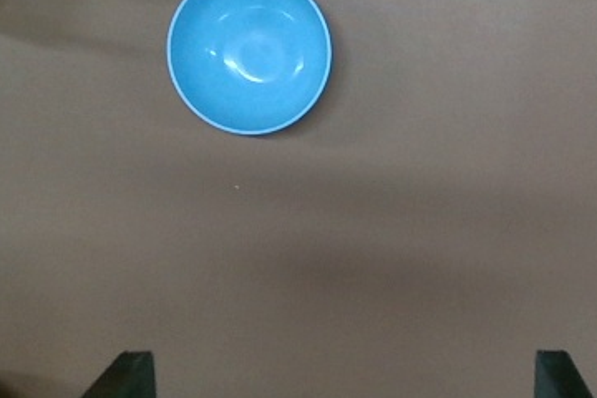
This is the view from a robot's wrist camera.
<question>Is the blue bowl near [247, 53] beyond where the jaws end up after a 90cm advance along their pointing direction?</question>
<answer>no</answer>
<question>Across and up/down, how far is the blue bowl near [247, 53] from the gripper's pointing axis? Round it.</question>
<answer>11cm to the left, then 9cm up</answer>
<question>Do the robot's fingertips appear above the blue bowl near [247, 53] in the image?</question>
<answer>no</answer>
